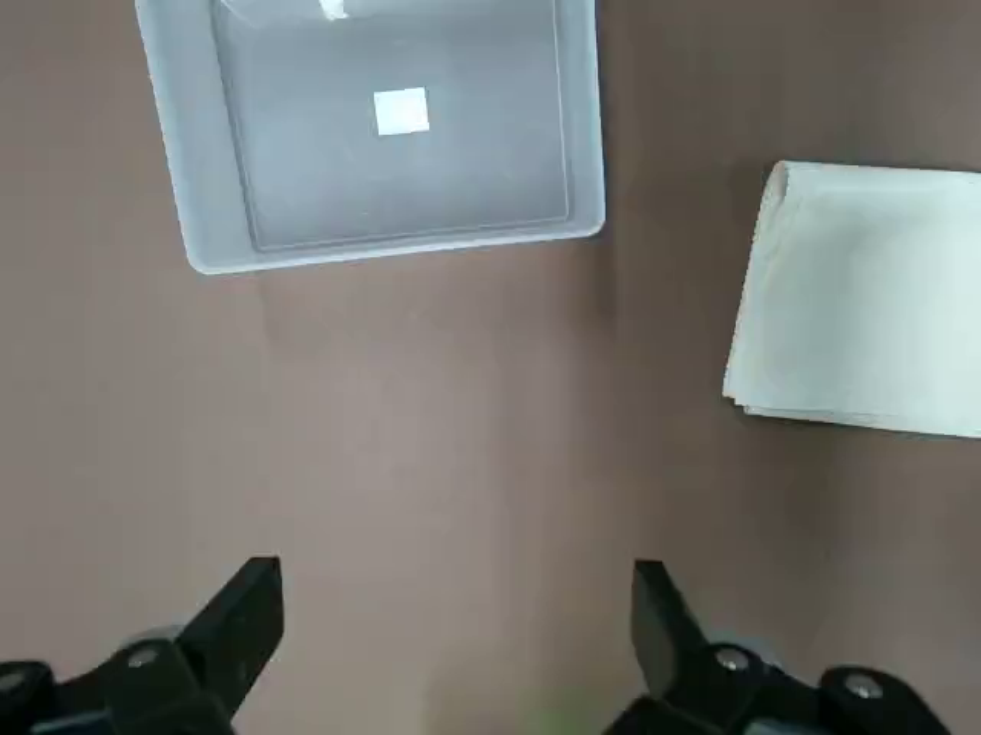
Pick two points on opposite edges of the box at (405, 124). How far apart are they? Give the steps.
Actual size ≈ 33.1 cm
Opposite edges: (162, 138), (600, 114)
Size in pixels = √((600 - 162)² + (138 - 114)²) = 439 px
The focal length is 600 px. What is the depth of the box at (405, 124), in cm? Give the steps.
Distance from the camera = focal length · actual size / size in pixels = 600 · 33.1 / 439 = 45.2 cm
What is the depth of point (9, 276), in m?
0.559
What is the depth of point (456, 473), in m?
0.597
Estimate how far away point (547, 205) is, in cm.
54.9
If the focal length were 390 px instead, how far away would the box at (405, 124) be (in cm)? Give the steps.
Distance from the camera = focal length · actual size / size in pixels = 390 · 33.1 / 439 = 29.4 cm
